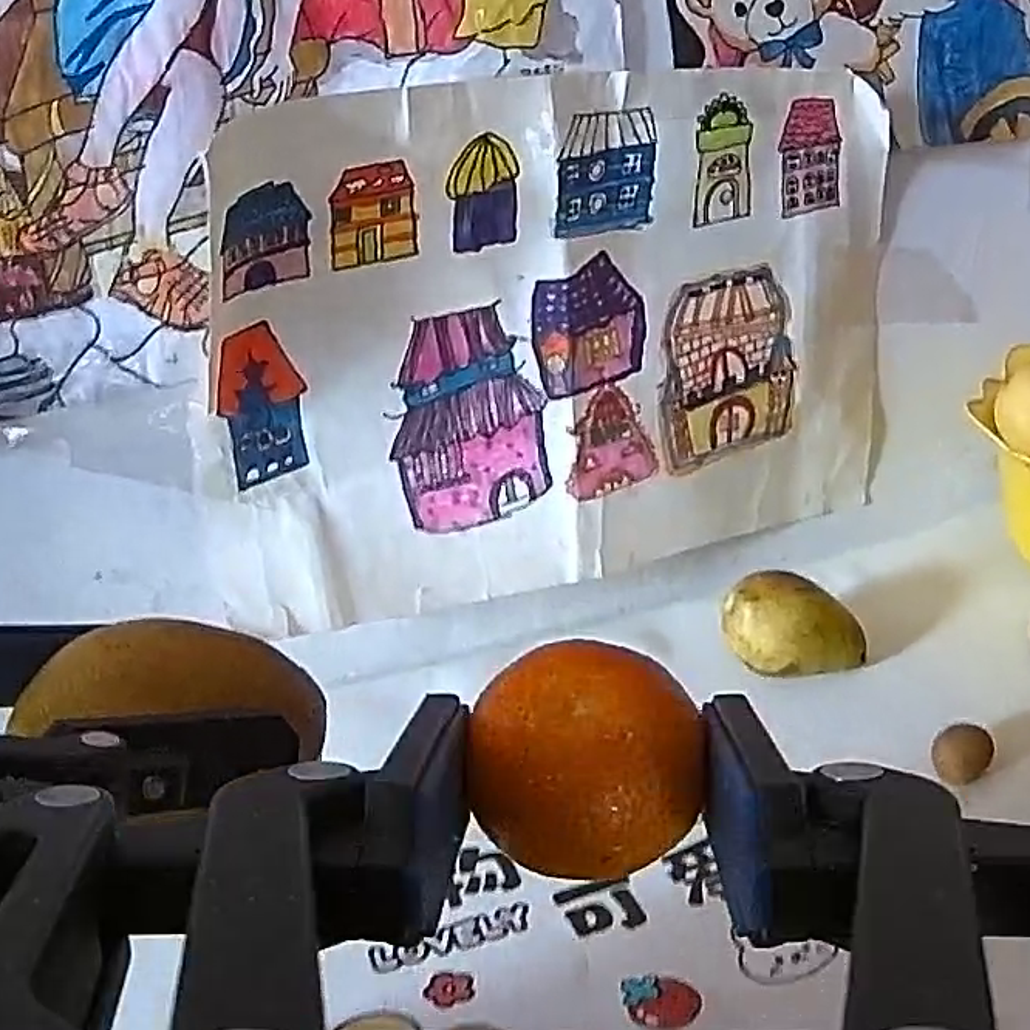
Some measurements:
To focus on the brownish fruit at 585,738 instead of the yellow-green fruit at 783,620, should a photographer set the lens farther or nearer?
nearer
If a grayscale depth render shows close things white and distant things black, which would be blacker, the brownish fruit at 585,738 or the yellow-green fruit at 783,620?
the yellow-green fruit
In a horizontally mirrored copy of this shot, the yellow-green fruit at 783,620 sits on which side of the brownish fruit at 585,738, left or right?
left
